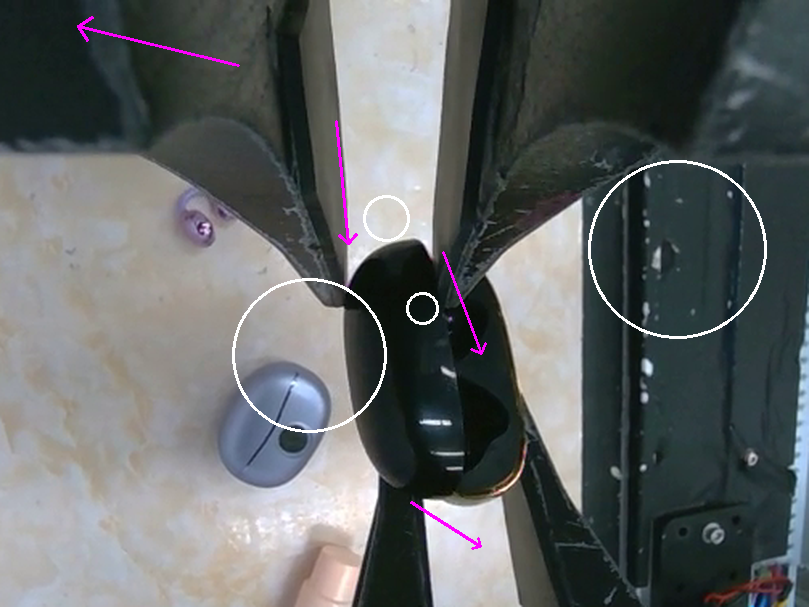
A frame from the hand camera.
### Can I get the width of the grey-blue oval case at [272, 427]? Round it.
2 inches.

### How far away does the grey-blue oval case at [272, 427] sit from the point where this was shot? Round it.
13 inches.

